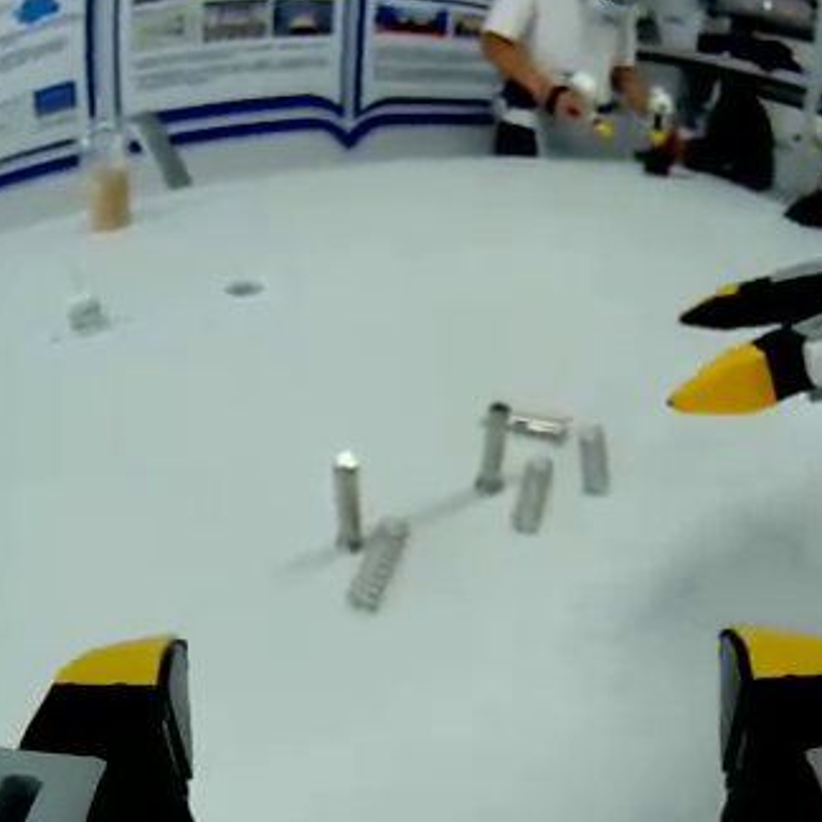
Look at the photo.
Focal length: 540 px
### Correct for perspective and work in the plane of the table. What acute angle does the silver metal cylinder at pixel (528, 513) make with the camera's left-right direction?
70 deg

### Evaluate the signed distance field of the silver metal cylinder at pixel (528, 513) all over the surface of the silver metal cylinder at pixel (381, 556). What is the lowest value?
2.4 inches

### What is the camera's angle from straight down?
54 deg

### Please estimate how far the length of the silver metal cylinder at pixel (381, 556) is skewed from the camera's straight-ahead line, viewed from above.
16 deg

